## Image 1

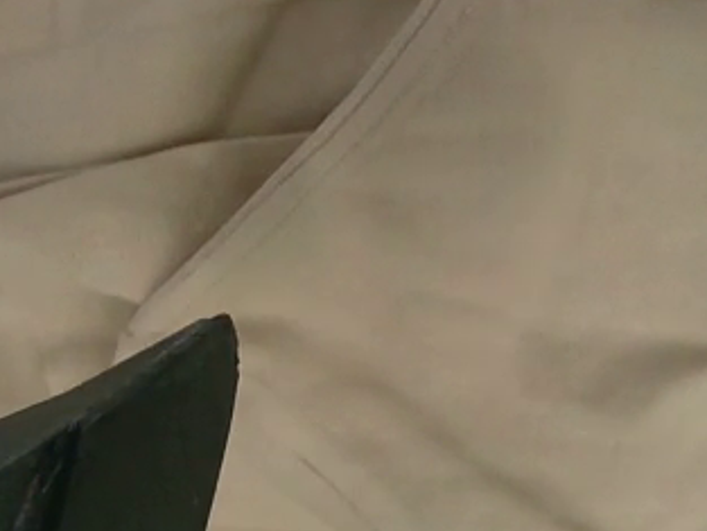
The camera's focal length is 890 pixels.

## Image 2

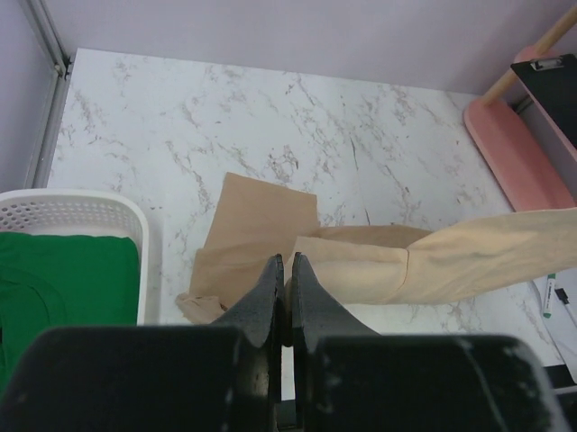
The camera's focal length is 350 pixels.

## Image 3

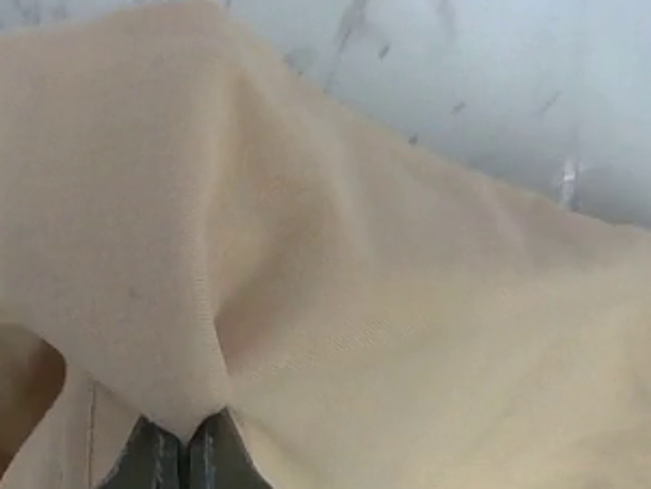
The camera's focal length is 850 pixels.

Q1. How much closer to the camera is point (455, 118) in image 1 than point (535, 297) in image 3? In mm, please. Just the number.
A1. 117

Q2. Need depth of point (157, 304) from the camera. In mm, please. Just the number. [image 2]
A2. 559

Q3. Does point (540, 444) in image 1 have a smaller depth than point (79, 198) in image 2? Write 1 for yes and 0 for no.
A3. 1

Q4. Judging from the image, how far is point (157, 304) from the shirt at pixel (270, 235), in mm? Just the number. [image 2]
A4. 224

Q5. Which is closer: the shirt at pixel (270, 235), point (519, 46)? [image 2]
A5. shirt at pixel (270, 235)

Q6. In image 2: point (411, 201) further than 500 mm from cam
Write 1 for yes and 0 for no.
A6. 1

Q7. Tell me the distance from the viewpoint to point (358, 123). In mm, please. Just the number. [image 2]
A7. 828

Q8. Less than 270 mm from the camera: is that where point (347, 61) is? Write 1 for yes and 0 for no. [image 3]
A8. 0

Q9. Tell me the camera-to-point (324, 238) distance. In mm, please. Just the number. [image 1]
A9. 214

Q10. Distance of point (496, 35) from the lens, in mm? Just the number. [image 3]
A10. 361

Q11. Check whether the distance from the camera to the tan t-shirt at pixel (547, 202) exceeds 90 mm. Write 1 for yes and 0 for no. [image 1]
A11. 1

